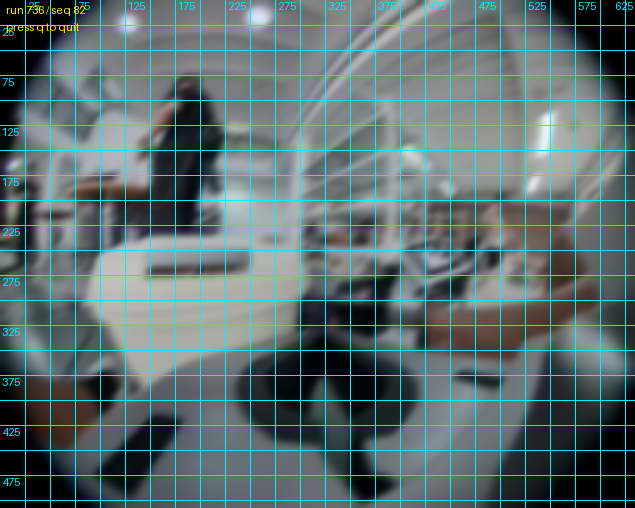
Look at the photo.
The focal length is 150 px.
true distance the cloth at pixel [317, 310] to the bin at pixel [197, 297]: 140 millimeters.
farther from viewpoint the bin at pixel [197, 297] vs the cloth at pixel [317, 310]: The cloth.
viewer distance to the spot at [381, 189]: 1936 millimeters.
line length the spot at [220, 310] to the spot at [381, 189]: 2299 millimeters.
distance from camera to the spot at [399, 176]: 1442 millimeters.
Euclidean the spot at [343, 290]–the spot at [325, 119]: 2939 millimeters.
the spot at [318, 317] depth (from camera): 186 millimeters.
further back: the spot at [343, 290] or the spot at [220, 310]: The spot at [343, 290].
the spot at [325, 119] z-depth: 1992 millimeters.
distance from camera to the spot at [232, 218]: 5110 millimeters.
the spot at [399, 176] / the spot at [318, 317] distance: 1819 millimeters.
